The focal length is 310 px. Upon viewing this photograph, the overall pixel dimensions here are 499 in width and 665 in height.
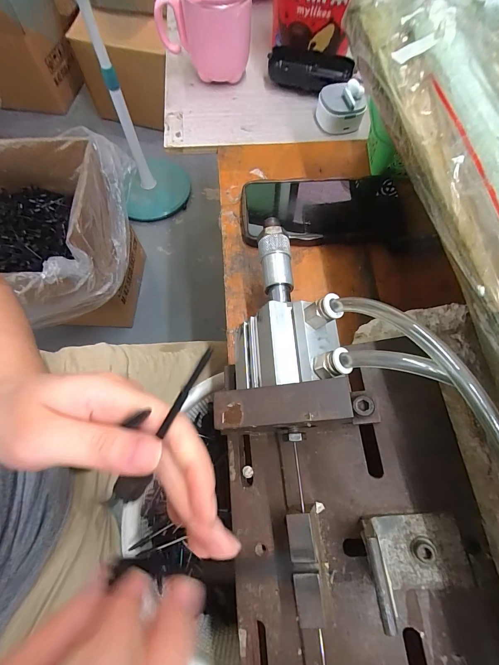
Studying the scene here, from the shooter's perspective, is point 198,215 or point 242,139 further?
point 198,215

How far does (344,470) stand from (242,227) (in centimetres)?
24.3

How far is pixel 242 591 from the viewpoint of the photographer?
19.0 centimetres

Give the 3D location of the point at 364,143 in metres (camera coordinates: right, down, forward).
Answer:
(0.136, -0.224, 0.362)

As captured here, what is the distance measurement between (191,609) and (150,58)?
1.575 m

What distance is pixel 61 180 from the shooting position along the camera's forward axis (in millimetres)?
862

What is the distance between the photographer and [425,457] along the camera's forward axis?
0.189m

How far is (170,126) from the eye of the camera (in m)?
0.370

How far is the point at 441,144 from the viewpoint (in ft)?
0.549

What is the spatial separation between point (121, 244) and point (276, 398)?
780 millimetres

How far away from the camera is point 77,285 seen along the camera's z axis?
0.674m

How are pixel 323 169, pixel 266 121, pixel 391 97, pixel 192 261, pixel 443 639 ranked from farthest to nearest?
pixel 192 261 → pixel 266 121 → pixel 323 169 → pixel 391 97 → pixel 443 639

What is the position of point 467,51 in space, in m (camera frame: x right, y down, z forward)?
(0.128, -0.166, 0.179)

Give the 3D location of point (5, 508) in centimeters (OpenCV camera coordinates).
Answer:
(-20.9, 15.1, 26.1)

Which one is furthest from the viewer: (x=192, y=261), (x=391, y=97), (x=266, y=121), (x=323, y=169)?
(x=192, y=261)

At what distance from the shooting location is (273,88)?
40.7cm

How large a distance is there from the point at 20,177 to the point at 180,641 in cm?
112.2

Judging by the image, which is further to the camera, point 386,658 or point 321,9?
point 321,9

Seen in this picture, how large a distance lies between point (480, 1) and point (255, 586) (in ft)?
1.322

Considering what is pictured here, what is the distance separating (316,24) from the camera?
0.364 meters

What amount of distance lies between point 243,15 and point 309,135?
0.142m

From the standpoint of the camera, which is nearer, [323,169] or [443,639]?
[443,639]

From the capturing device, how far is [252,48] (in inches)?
16.78
